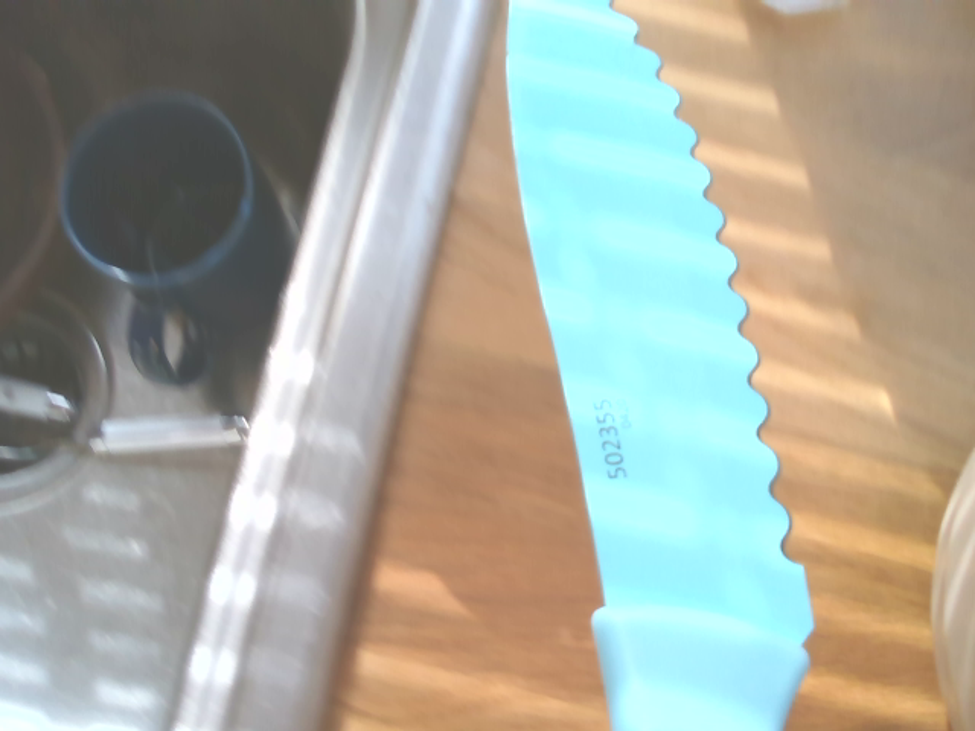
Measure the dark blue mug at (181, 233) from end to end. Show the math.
Real size: about 12.3 cm
Edges: (115, 109), (234, 332)
Size in the image = sqrt((234 - 115)^2 + (332 - 109)^2) = 253 px
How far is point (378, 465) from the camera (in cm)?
29.5
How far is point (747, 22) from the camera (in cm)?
33.2
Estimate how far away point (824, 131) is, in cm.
32.6
